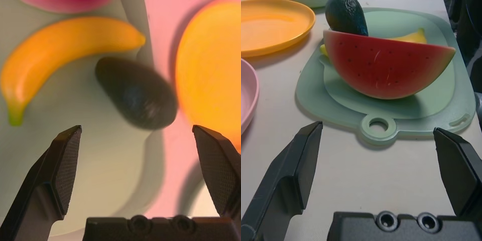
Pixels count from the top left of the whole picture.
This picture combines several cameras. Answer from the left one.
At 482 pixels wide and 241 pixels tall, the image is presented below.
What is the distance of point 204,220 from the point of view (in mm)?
61

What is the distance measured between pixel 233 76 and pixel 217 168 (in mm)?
220

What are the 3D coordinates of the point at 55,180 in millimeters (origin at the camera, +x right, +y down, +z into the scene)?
(-27, 25, 81)

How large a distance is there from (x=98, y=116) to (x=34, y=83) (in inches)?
2.83

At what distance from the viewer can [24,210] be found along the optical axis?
6.8 centimetres

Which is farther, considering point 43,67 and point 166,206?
point 166,206

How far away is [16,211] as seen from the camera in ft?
0.222

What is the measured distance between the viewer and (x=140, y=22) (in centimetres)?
22.9

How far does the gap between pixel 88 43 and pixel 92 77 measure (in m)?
0.034

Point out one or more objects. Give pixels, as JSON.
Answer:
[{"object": "avocado", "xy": [138, 93]}]

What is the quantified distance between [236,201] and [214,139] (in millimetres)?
31

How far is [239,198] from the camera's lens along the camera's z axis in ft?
0.262

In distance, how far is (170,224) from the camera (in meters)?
0.059

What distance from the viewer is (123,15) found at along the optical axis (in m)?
0.222

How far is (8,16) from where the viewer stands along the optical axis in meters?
0.187

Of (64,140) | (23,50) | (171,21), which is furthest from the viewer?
(171,21)

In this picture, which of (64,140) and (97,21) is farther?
(97,21)

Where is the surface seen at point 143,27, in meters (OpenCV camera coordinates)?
(0.027, -0.109, 0.230)
